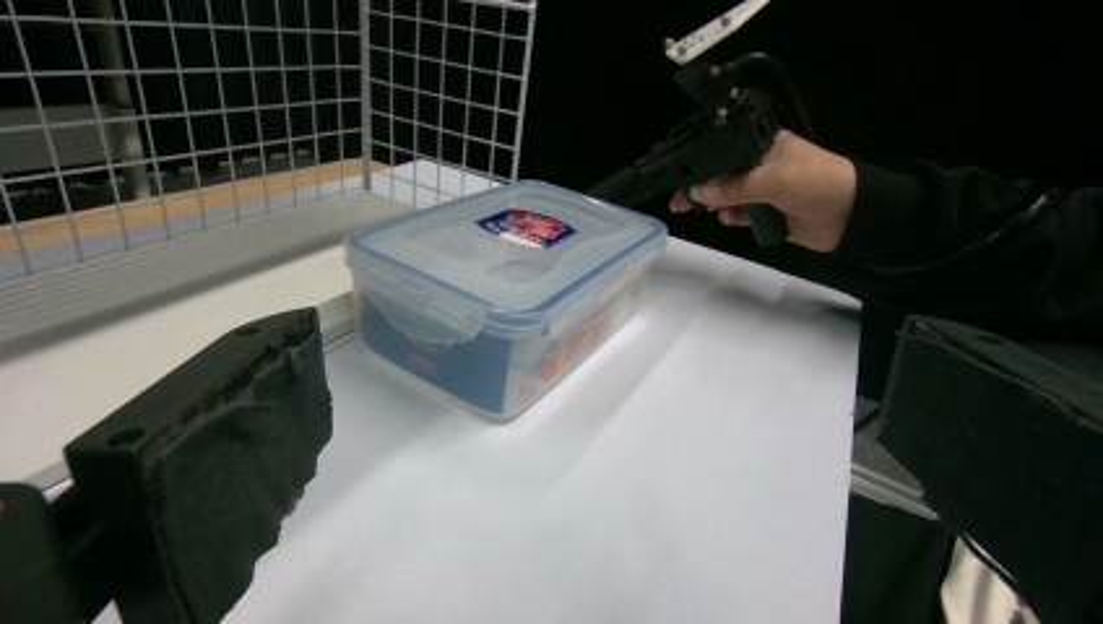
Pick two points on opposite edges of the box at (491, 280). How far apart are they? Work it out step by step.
Physical size ≈ 14.9 cm
Edges: (379, 224), (605, 337)
Size in the image = √((605 − 379)² + (337 − 224)²) = 253 px
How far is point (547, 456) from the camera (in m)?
0.274
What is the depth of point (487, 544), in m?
0.225
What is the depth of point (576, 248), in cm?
33.1
